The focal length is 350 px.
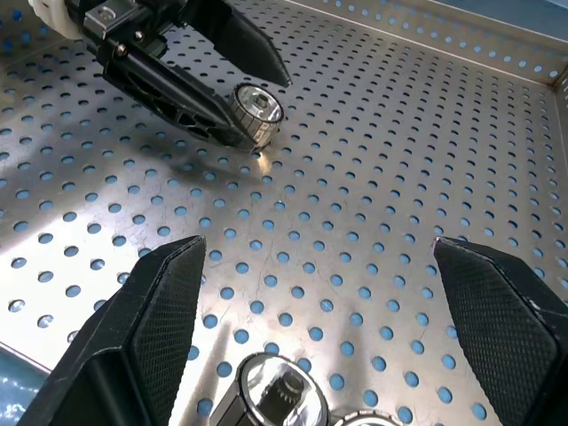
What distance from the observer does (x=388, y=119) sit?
267mm

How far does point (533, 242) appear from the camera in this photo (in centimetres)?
21.1

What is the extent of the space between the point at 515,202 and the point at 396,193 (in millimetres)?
83

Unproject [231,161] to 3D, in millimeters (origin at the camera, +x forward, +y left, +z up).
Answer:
(216, 29, 31)

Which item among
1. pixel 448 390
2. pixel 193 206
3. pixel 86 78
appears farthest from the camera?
pixel 86 78

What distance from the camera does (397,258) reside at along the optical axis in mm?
191

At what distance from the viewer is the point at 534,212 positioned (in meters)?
0.23

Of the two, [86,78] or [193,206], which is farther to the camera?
[86,78]

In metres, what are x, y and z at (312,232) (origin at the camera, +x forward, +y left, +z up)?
(0.194, -0.019, -0.012)

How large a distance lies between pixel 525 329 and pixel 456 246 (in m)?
0.03

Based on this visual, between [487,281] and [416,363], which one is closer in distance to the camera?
[487,281]

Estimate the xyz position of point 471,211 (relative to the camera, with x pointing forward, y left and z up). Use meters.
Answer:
(0.219, -0.122, 0.000)

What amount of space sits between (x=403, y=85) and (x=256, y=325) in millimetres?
247

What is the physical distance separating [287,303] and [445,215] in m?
0.12

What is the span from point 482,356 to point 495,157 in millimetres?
224

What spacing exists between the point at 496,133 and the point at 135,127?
0.27 meters

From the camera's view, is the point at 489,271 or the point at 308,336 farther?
the point at 308,336

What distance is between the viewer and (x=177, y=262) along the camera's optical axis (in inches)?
3.18

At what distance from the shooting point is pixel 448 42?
1.174 ft

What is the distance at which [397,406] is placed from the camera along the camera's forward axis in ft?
0.48

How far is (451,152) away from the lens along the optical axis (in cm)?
25.2

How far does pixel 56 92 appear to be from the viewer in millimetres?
231

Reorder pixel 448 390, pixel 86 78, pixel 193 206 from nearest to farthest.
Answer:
pixel 448 390, pixel 193 206, pixel 86 78
